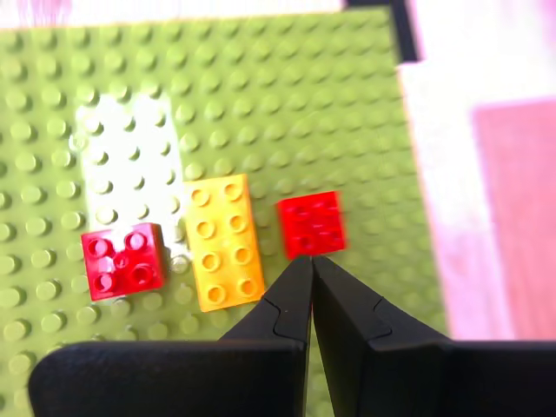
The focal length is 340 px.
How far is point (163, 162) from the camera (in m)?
0.186
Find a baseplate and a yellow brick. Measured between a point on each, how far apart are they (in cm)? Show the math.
Baseplate: at (118, 115), depth ≈ 18.2 cm
Yellow brick: at (219, 217), depth ≈ 17.3 cm
Offset in the image plane ≈ 7.8 cm
Depth offset = 18.2 - 17.3 = 0.9 cm
Straight-line distance = √(offset in the image plane² + depth offset²) = √(7.8² + 0.9²) = 7.9 cm
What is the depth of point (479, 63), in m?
0.230
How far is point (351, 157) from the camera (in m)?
0.208
